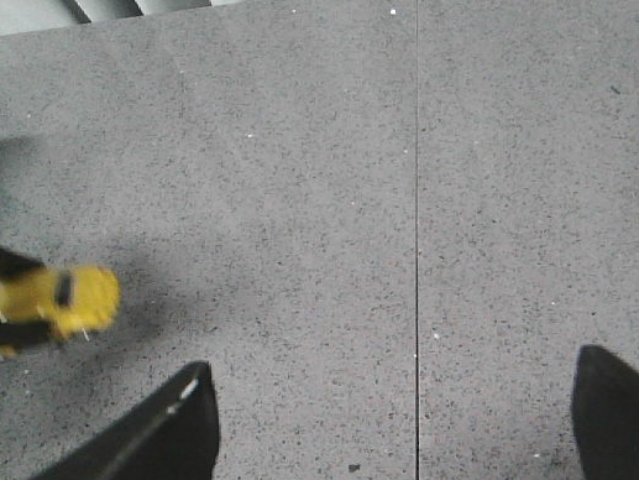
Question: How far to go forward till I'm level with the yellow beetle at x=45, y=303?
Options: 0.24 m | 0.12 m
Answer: 0.24 m

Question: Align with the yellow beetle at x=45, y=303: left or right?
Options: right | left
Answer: left

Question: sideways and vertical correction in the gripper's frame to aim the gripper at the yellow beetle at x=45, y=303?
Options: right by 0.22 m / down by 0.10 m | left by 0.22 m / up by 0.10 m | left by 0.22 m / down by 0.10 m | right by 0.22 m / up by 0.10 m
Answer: left by 0.22 m / down by 0.10 m

